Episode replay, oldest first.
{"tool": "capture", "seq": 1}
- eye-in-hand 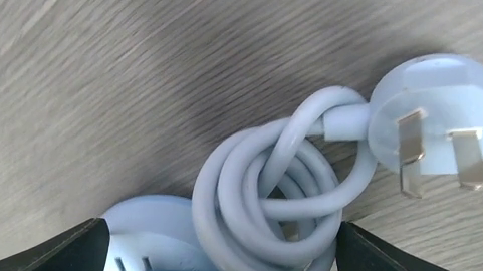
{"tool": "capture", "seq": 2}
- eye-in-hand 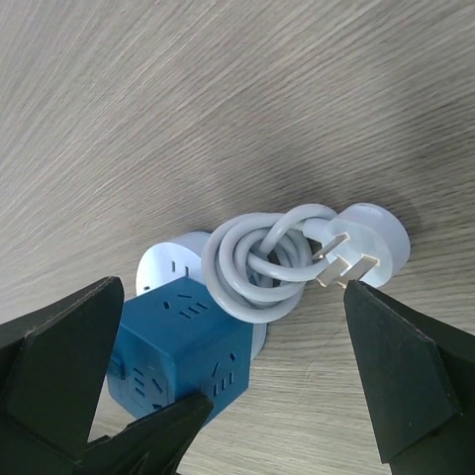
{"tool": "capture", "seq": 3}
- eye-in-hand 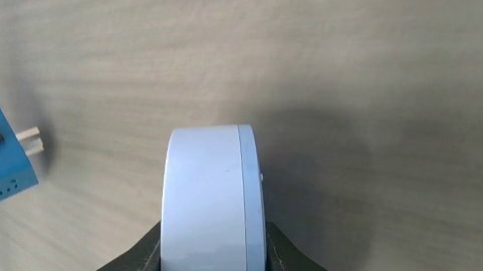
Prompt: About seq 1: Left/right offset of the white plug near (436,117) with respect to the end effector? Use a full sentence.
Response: The lateral offset of the white plug near (436,117) from the gripper fingertips is 0.059 meters right.

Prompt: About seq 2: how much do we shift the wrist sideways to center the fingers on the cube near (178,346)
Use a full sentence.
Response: The side-to-side move that centers the gripper on the cube near (178,346) is 0.025 meters left.

